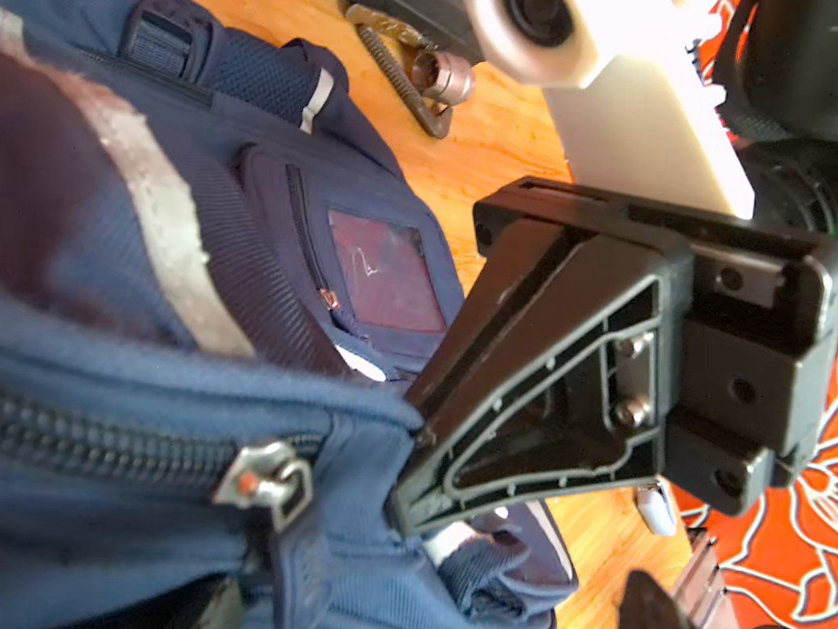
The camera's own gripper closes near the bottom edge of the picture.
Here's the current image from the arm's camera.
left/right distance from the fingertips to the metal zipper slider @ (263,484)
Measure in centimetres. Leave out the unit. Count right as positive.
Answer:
-2.7
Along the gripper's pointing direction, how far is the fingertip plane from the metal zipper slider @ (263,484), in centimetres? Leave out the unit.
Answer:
0.8
